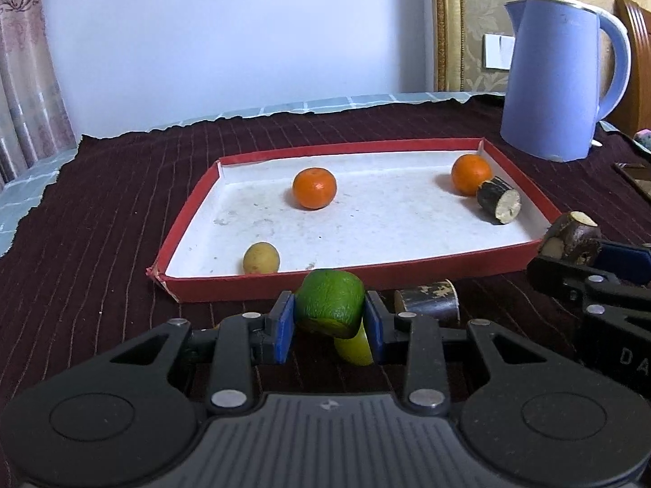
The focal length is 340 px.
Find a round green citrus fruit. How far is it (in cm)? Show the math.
Location: (330, 302)
Opposite edges: (323, 334), (334, 269)
Span in the image = √((334 - 323)² + (334 - 269)²) = 66 px
Real span ≈ 2.9 cm
Distance = focal length · real span / span in the image = 340 · 2.9 / 66 = 14.9 cm
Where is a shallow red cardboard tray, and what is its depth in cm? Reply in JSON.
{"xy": [422, 277], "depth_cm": 22.1}
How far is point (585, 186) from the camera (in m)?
0.325
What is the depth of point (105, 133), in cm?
94.9
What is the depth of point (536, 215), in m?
0.267
